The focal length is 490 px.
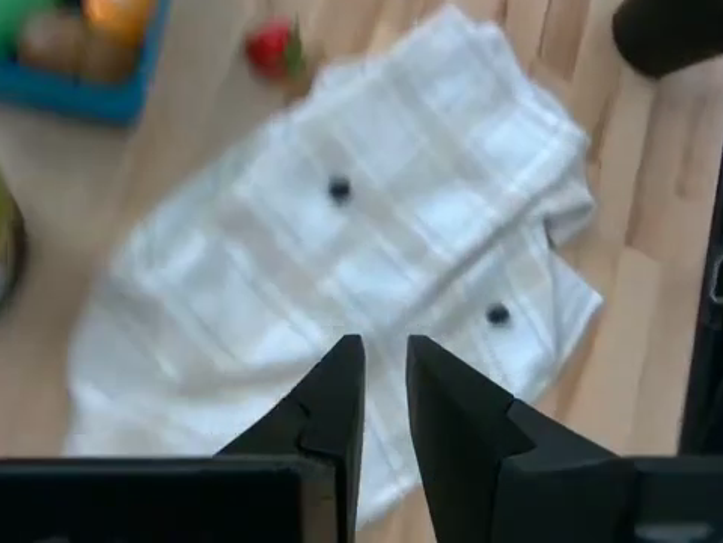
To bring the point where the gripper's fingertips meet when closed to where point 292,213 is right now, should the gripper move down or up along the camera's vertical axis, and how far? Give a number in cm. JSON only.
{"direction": "up", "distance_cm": 5.6}

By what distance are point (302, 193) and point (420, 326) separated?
122 mm

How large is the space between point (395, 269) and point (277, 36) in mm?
171

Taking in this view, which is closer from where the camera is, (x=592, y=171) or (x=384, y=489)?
(x=384, y=489)

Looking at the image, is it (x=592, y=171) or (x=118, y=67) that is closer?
(x=118, y=67)

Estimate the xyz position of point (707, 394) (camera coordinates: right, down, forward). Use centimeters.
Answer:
(30.2, 10.7, 43.0)

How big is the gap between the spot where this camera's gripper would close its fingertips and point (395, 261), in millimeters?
224

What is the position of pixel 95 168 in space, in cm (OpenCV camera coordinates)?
(-16.4, -6.4, 29.6)

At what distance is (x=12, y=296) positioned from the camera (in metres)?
0.27

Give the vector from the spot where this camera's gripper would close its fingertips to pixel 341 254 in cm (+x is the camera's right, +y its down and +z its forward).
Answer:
(-2.0, -3.1, 20.4)

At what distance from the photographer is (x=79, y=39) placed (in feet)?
0.85

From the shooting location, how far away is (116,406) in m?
0.25

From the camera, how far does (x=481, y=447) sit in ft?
0.21

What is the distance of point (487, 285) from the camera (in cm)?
36.9

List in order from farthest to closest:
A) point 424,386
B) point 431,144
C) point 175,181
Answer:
point 431,144 > point 175,181 > point 424,386

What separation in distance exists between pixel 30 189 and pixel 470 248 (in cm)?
28.6

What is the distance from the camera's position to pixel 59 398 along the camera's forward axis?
27.1 cm

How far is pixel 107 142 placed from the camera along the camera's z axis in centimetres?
30.0

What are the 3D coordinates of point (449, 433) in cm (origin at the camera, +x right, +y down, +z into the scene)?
(1.4, 2.5, 7.6)

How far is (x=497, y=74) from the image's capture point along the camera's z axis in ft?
1.26

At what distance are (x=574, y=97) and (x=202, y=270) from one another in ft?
1.17

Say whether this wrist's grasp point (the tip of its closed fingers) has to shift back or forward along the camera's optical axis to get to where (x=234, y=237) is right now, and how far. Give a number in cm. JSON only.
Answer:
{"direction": "forward", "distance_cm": 18.2}

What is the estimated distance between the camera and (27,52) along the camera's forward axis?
0.835ft

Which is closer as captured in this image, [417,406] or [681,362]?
[417,406]

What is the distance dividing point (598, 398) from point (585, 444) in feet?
1.25

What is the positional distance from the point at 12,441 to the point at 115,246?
0.12m

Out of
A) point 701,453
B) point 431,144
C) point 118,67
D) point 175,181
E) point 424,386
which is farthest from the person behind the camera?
point 701,453
